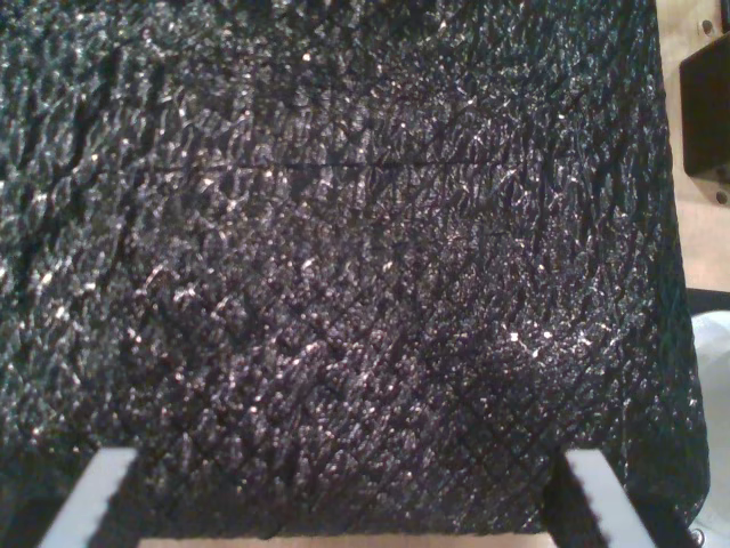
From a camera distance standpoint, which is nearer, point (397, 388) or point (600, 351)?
point (397, 388)

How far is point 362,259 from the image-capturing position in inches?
7.92

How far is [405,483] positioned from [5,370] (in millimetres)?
107

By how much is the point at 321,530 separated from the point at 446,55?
15.3 centimetres

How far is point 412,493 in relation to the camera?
0.20 metres

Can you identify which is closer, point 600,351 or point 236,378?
point 236,378

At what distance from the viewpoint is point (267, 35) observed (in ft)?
0.69

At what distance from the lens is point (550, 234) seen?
226 mm

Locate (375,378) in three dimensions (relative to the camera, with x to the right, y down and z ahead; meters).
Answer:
(0.003, 0.028, 0.195)

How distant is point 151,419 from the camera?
176mm

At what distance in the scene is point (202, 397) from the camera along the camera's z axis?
0.592ft

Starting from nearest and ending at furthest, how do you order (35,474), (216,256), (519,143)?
1. (35,474)
2. (216,256)
3. (519,143)

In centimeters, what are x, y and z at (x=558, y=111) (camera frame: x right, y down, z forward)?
(6.7, -5.8, 24.2)

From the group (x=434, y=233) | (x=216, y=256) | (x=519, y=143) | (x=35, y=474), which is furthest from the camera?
(x=519, y=143)

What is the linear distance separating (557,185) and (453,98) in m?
0.04

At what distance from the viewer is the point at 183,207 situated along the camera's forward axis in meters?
0.19

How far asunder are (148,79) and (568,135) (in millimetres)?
138

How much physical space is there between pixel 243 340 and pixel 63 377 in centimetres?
4.4

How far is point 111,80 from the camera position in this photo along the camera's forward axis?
0.629 feet

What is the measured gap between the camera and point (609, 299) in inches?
8.96

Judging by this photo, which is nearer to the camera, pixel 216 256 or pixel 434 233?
pixel 216 256

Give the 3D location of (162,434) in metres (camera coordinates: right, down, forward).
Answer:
(-0.051, 0.039, 0.176)

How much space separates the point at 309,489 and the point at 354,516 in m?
0.01
